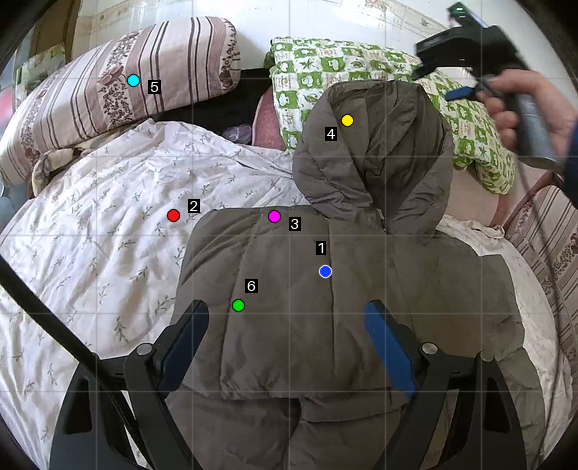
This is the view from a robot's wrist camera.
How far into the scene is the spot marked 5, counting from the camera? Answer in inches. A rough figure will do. 10
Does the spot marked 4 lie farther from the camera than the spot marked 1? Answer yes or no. yes
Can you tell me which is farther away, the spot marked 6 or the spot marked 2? spot marked 2
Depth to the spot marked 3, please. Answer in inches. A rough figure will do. 9
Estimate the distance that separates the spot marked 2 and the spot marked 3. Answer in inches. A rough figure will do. 6
